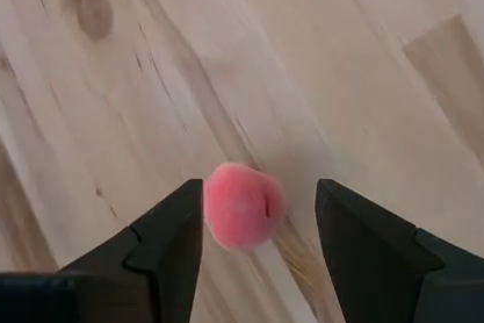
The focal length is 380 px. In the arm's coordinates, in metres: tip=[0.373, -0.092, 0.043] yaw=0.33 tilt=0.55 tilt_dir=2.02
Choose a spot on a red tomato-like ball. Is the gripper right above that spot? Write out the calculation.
Red tomato-like ball: pixel (244, 199)
Where the gripper would land: (266, 201)
Error right in the image ≈ -0.008 m
Error up in the image ≈ 0.001 m
Image right, in the arm's axes = (cos(yaw), sin(yaw)) = (cos(0.33), sin(0.33)) = (0.946, 0.324)
Image up, in the arm's axes = (-sin(yaw), cos(yaw)) = (-0.324, 0.946)
Move = error right × image right + error up × image up = -0.008 × (0.946, 0.324) + 0.001 × (-0.324, 0.946) = (-0.008, -0.002) m
Target = tip + move = (0.373, -0.092) + (-0.008, -0.002) = (0.365, -0.094) m
Distance to move = √((-0.008)² + (-0.002)²) = 0.008 m
Lined up (within 0.02 m)? 0.008 < 0.02, so yes
